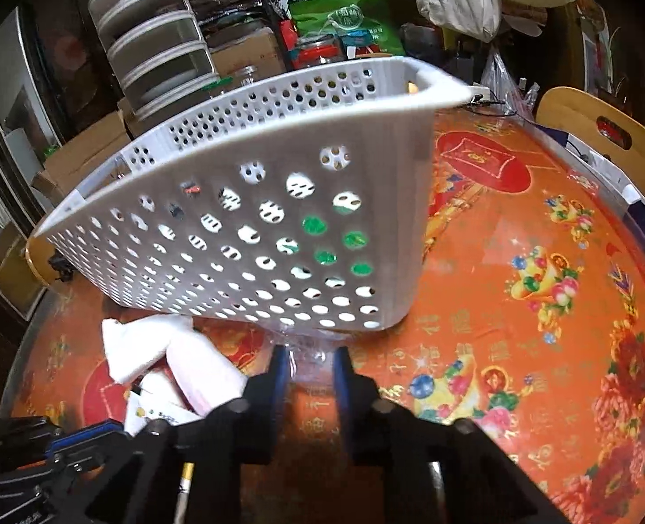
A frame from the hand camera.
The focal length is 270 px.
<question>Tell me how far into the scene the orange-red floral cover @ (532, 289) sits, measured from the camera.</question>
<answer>The camera is 14.1 centimeters from the orange-red floral cover @ (532, 289).</answer>
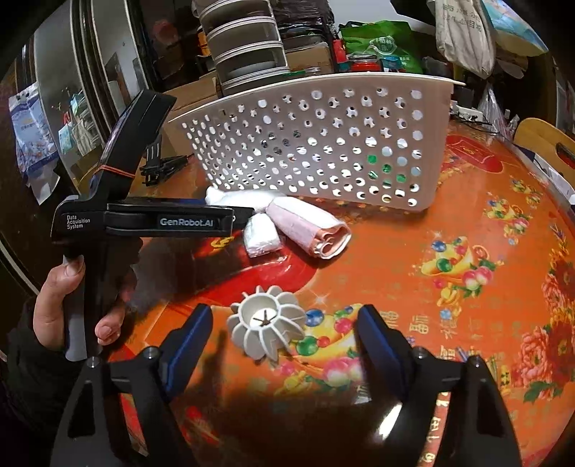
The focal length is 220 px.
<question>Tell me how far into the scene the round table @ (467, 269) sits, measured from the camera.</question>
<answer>The camera is 12.5 centimeters from the round table @ (467, 269).</answer>
